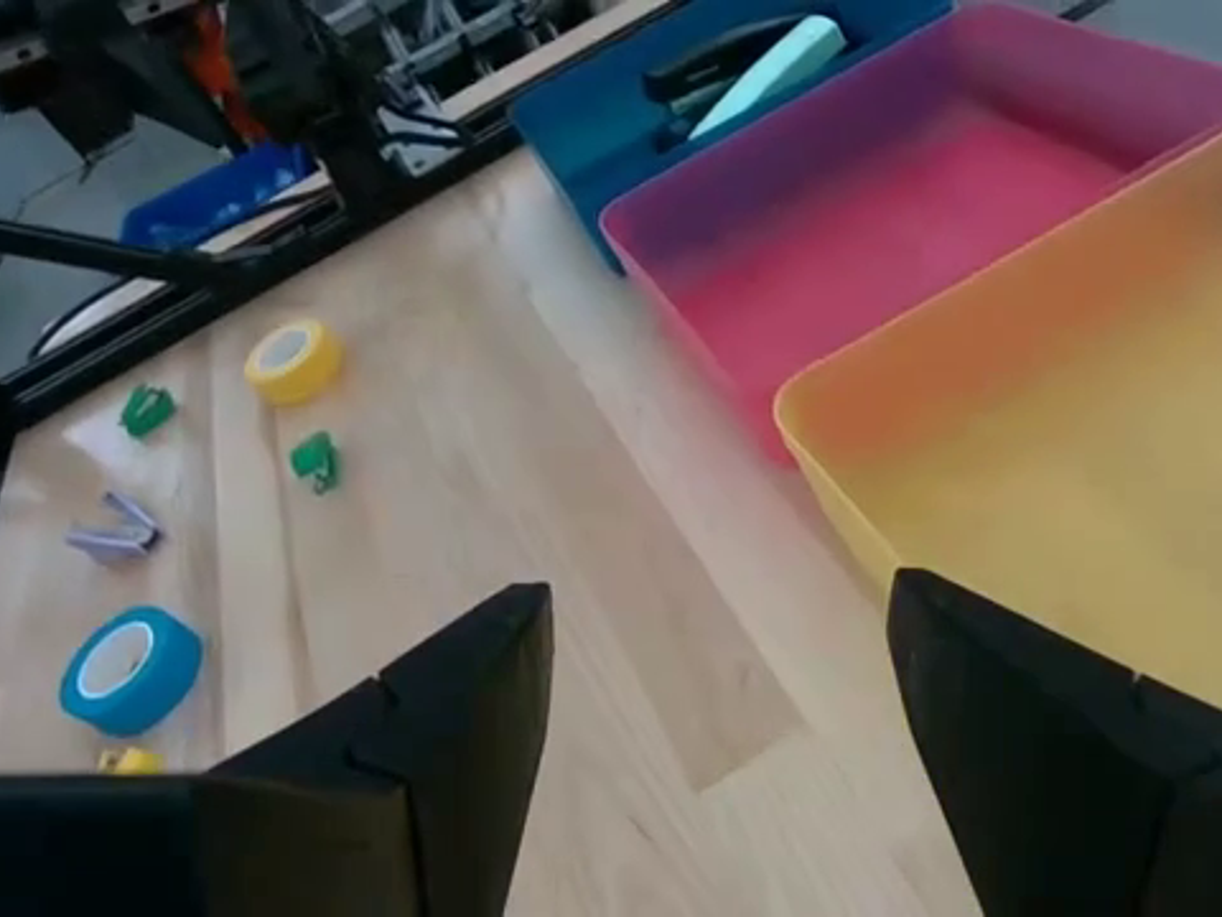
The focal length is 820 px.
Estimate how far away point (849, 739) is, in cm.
28.3
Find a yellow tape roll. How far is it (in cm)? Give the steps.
Pixel: (294, 360)
Opposite edges: (264, 393), (327, 329)
Apparent span = sqrt((327 - 264)**2 + (393 - 329)**2) = 90 px
Actual span ~ 5.9 cm
Distance = focal length * actual span / apparent span = 820 * 5.9 / 90 = 53.8 cm
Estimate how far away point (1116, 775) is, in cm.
6.2
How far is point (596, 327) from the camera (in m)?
0.492
